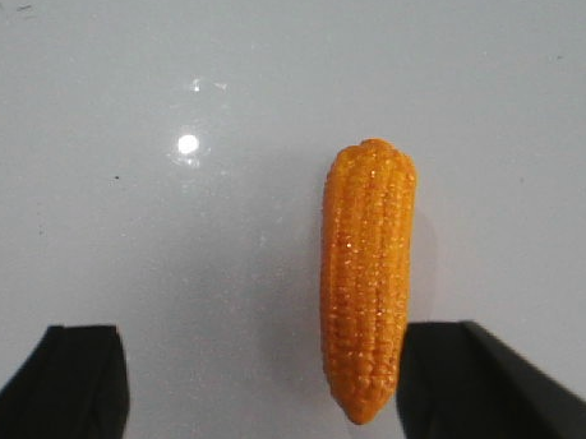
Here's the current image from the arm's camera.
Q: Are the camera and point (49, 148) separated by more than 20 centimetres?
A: Yes
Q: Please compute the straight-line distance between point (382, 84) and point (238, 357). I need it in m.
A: Approximately 0.184 metres
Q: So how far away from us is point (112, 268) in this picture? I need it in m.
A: Approximately 0.350 metres
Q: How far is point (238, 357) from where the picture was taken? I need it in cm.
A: Approximately 32.7 centimetres
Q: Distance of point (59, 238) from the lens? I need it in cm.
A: Approximately 35.9 centimetres
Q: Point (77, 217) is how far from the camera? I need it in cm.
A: Approximately 36.4 centimetres
